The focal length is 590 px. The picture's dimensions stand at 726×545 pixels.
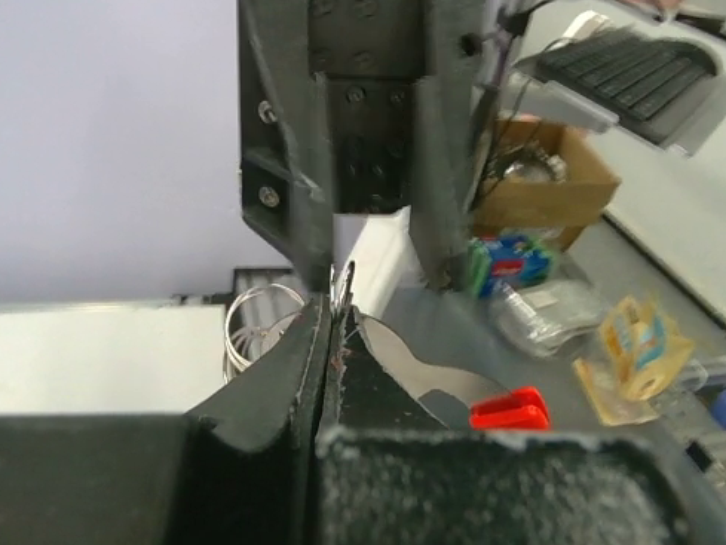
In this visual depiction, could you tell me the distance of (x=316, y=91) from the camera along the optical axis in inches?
6.94

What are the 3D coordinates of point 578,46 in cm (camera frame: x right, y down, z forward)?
(24.5, -25.7, 65.5)

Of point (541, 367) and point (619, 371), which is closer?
point (619, 371)

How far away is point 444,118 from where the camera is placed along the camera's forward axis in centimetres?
18.1

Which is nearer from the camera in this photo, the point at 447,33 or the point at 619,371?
the point at 447,33

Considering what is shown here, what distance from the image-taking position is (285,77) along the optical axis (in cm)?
17.7

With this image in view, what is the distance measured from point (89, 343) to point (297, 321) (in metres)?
0.651

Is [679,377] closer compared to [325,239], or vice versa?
[325,239]

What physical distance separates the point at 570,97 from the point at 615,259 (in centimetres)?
236.8

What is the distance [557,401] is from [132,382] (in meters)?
0.525

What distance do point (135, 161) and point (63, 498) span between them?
723mm

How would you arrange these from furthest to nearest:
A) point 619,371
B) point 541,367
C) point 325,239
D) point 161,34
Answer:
point 541,367 > point 619,371 > point 161,34 > point 325,239

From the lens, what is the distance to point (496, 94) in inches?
28.22

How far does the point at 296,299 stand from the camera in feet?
2.717

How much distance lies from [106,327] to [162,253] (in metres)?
0.124

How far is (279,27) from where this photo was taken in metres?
0.178

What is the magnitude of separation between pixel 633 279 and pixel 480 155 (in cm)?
214.0

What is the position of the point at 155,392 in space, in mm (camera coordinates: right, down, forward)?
(-234, 135, 657)

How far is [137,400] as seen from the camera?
646 mm

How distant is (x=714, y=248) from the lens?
2.533 m

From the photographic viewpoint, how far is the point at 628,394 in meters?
0.709

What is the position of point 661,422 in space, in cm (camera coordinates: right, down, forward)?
(38.6, 19.3, 76.6)

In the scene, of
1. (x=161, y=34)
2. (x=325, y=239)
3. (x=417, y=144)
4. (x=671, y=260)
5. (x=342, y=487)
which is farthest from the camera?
(x=671, y=260)
